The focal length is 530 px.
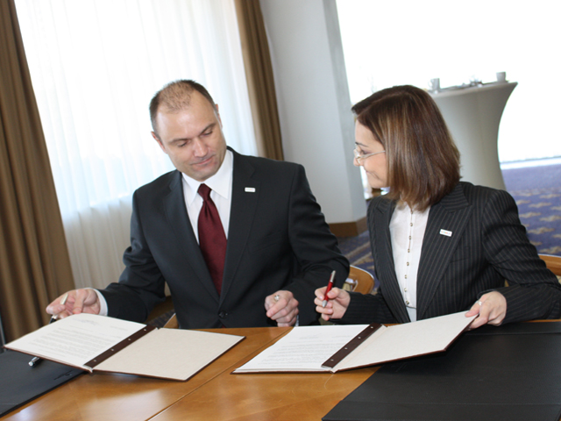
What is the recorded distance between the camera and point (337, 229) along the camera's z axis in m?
6.36

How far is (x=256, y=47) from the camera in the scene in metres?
5.94

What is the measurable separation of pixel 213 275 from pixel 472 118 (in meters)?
4.16

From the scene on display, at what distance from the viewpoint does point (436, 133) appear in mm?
1631

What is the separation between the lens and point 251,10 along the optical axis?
233 inches

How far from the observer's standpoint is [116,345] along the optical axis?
4.89ft

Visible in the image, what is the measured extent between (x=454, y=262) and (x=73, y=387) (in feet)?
3.70

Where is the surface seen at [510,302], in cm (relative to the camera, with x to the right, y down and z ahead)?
(57, 23, 130)

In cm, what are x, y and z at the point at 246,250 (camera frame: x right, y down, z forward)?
(-13, 15, 203)

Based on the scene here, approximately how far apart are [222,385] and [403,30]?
30.6 ft

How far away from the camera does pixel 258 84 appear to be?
6.00 m

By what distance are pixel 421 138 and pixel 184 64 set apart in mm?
3817

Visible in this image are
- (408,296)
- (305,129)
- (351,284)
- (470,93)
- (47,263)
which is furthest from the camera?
(305,129)

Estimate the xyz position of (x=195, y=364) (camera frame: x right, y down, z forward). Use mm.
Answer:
(-213, 388, 1332)

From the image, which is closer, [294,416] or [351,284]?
[294,416]

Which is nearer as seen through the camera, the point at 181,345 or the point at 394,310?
the point at 181,345

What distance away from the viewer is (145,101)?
177 inches

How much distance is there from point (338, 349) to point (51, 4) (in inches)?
141

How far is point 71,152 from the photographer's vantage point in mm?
3896

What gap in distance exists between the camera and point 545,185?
726cm

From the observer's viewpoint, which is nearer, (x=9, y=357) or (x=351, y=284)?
(x=9, y=357)

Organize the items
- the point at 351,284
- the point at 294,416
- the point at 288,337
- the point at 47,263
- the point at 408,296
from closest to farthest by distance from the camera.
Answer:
1. the point at 294,416
2. the point at 288,337
3. the point at 408,296
4. the point at 351,284
5. the point at 47,263

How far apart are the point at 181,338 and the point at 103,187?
291 centimetres
